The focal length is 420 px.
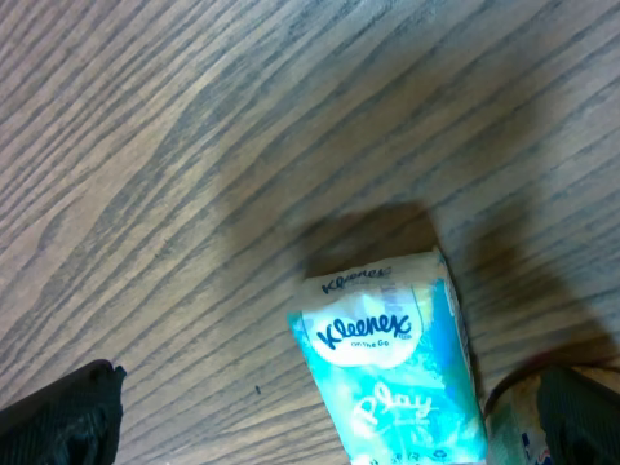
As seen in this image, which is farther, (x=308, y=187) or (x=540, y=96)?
(x=308, y=187)

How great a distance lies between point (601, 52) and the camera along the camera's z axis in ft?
0.36

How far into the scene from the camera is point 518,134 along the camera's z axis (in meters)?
0.12

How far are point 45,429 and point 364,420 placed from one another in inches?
3.85

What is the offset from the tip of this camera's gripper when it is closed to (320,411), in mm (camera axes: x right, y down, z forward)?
(-2, 44, 88)

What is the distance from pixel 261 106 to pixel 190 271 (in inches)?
2.83

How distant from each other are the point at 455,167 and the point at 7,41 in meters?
0.16

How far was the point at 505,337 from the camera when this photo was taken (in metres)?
0.15

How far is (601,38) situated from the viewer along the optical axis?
0.11 m

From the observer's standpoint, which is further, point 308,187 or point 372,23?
point 308,187

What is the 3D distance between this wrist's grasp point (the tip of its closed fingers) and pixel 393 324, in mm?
37

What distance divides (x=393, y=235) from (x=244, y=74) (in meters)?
0.07

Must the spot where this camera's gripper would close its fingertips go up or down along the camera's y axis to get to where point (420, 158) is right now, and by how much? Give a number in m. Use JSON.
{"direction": "up", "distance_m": 0.058}

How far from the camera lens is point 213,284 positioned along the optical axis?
0.555ft

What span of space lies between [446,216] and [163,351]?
13.5 centimetres

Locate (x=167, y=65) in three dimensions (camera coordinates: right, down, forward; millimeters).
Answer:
(-46, -55, 139)

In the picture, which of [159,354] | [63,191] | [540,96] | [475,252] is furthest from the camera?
[159,354]

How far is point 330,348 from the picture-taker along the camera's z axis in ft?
0.44

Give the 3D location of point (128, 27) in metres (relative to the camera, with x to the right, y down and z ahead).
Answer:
(-0.058, -0.066, 0.138)

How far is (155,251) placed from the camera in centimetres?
16.9

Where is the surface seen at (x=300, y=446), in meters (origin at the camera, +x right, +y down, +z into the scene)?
(-0.004, 0.099, 0.194)

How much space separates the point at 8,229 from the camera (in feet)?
0.59

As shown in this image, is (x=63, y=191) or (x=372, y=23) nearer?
(x=372, y=23)

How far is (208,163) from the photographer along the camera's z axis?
150mm

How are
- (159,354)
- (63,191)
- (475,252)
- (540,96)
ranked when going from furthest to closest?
(159,354)
(63,191)
(475,252)
(540,96)

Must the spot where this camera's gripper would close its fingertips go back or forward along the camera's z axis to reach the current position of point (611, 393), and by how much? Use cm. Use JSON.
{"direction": "back", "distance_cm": 2.3}

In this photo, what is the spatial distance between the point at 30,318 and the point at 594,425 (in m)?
0.22
